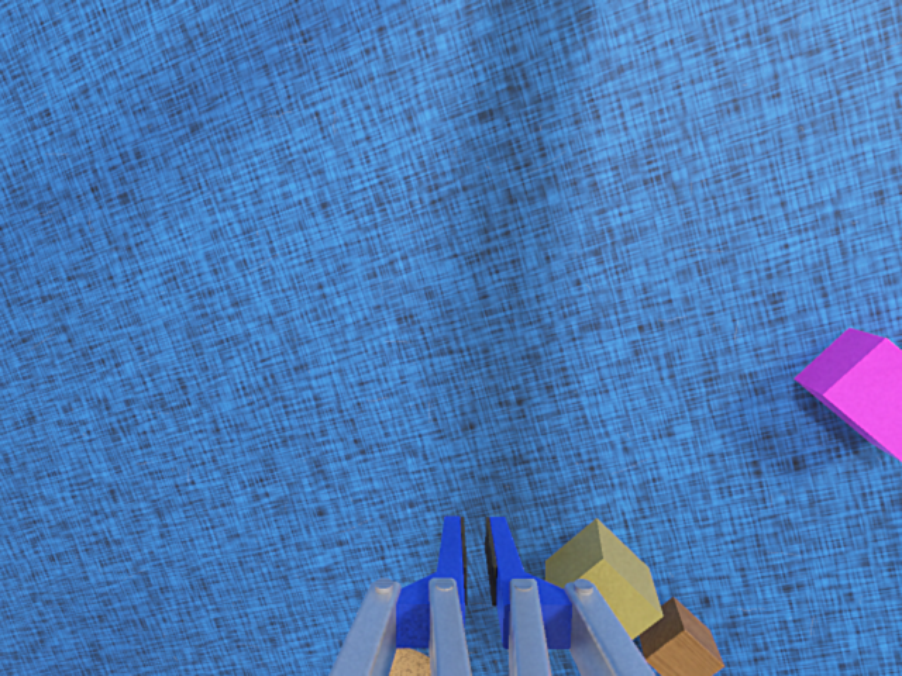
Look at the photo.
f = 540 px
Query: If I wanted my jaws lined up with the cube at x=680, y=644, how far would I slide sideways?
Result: Right 4.8 inches
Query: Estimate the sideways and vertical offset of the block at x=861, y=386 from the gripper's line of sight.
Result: Right 7.5 inches / up 1.1 inches
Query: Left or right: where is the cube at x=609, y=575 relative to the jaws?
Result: Right
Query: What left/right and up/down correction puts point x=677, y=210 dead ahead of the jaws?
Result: Right 4.6 inches / up 4.5 inches
